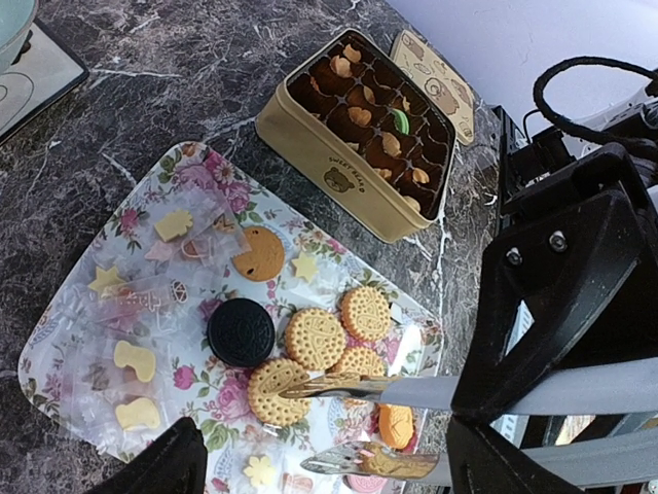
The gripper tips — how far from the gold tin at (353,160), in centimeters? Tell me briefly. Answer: 22.6 cm in a straight line.
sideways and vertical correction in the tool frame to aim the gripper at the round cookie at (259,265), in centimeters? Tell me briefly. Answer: You'd move 4.7 cm left and 2.7 cm down.
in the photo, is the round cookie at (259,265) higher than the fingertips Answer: Yes.
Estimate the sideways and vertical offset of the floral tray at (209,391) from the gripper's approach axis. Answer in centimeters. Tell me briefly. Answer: Go 7.5 cm left and 8.3 cm down.
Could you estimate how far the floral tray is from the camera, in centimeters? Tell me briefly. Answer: 20.9 cm from the camera.
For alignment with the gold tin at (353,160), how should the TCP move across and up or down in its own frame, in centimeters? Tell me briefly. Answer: Shift 2.3 cm right and 3.9 cm up.
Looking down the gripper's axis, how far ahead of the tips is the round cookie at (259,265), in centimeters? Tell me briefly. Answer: 16.5 cm or so.
